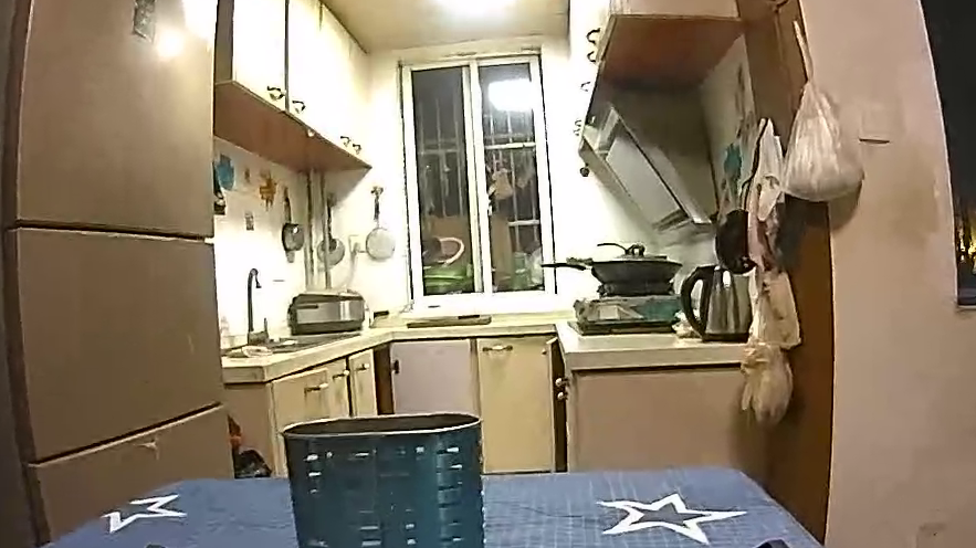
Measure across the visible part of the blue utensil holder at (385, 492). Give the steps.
Real size ≈ 14.3 cm
Edges: (294, 515), (482, 508)
Size in pixels = √((482 − 294)² + (515 − 508)²) = 188 px
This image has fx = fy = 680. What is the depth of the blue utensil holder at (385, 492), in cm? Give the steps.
Distance = focal length × real size / size in pixels = 680 × 14.3 / 188 = 51.7 cm
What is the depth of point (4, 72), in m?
0.812
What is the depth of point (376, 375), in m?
3.053
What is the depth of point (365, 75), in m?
3.426
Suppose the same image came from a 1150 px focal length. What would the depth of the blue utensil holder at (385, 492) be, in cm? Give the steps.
Distance = focal length × real size / size in pixels = 1150 × 14.3 / 188 = 87.5 cm
